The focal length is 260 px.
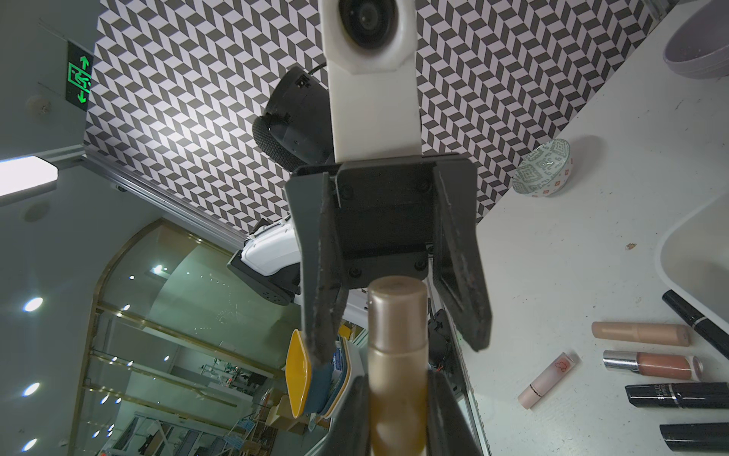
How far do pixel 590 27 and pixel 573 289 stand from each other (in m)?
0.517

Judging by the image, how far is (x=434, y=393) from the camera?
0.255 ft

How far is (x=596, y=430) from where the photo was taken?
285 mm

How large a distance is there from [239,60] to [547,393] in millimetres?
747

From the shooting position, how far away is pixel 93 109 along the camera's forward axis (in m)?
0.525

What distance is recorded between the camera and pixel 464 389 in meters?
0.445

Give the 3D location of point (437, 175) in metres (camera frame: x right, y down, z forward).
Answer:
(0.025, -0.027, 0.117)

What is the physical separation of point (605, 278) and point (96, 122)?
97.2 cm

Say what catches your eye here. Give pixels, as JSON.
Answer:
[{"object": "lipstick", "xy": [398, 355]}]

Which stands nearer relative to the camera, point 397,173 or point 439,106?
point 397,173

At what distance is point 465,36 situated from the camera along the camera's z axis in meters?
0.518

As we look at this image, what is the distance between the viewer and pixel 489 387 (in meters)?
0.412

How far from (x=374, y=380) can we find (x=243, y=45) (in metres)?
0.632

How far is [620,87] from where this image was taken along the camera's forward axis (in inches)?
19.42

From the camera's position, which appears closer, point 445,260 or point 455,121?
point 445,260

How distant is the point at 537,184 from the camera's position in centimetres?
49.3

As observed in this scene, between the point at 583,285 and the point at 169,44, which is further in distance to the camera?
the point at 169,44

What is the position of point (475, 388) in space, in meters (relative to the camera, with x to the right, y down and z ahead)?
(0.157, 0.238, 0.431)
